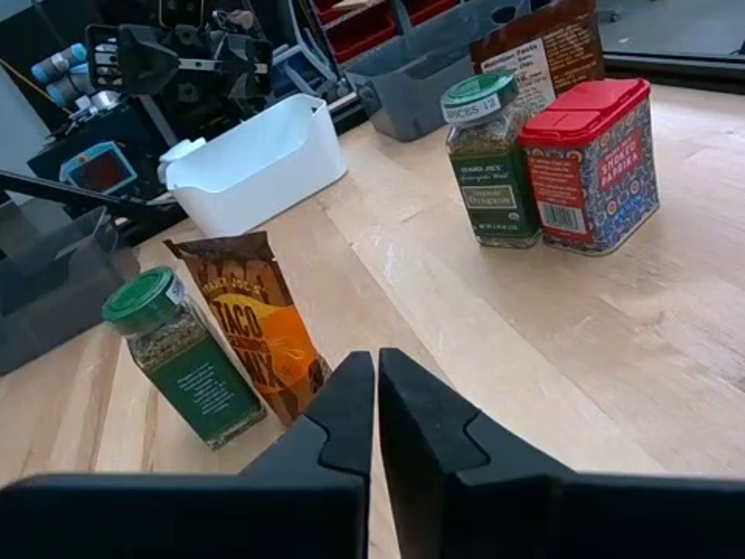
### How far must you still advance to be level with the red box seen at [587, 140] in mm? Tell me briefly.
Still 172 mm.

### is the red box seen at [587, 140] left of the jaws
no

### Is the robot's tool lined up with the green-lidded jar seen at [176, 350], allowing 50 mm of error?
no

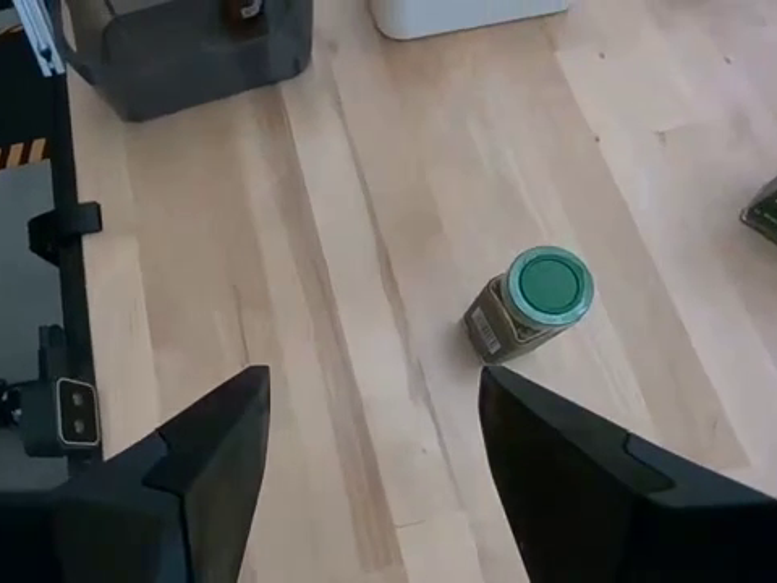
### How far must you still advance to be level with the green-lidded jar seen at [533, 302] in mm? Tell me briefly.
Still 157 mm.

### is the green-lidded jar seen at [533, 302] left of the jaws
no

